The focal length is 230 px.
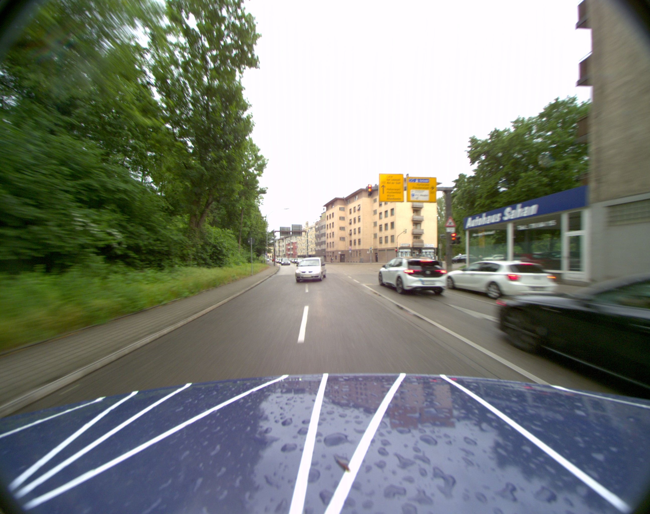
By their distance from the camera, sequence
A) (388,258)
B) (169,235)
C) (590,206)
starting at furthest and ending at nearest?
1. (388,258)
2. (169,235)
3. (590,206)

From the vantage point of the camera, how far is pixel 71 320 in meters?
4.74

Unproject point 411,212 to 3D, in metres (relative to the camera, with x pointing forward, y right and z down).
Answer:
(48.77, 18.29, -9.98)

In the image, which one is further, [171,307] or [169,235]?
[169,235]

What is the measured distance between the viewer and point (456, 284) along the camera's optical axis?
1040 cm

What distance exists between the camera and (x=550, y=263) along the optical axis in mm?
13039

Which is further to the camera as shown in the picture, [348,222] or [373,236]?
[348,222]

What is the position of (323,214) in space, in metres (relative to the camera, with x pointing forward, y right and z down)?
(77.90, -0.84, -15.20)

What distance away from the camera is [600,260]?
9.52m

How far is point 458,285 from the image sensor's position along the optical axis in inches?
408

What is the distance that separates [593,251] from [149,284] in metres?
19.3

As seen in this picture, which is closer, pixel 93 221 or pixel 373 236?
pixel 93 221

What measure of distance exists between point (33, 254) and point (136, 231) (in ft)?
20.1

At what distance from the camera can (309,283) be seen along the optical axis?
1424cm

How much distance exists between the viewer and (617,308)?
99.1 inches

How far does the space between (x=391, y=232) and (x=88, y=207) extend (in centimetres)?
4669

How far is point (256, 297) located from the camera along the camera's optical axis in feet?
32.7

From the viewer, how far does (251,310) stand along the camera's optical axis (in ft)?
24.5

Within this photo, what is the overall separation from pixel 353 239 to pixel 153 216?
50.2 meters

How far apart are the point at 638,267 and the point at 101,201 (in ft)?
68.2

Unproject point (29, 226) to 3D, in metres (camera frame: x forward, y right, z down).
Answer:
(6.75, -8.78, -0.97)

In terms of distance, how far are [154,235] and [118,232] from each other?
2.47 m

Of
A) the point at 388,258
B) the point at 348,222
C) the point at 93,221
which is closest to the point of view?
the point at 93,221
